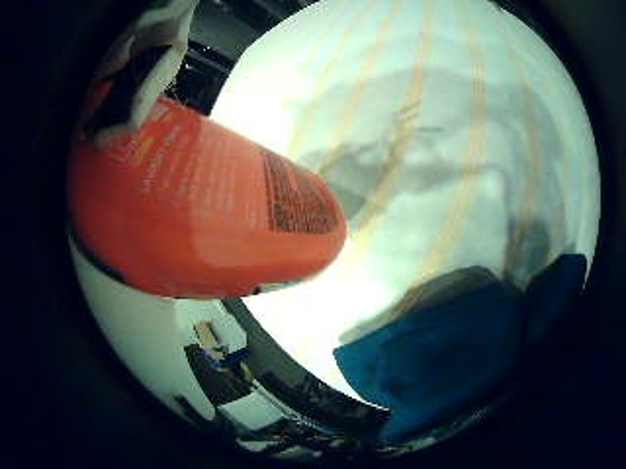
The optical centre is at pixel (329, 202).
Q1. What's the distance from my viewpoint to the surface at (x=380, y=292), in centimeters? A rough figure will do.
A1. 11 cm

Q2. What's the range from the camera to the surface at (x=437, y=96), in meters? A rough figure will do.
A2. 0.11 m

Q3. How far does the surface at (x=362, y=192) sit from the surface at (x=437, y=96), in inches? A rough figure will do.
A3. 5 in

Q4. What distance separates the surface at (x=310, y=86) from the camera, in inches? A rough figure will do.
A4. 8 in

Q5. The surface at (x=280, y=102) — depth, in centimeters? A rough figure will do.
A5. 24 cm

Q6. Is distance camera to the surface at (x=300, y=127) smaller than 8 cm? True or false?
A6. false

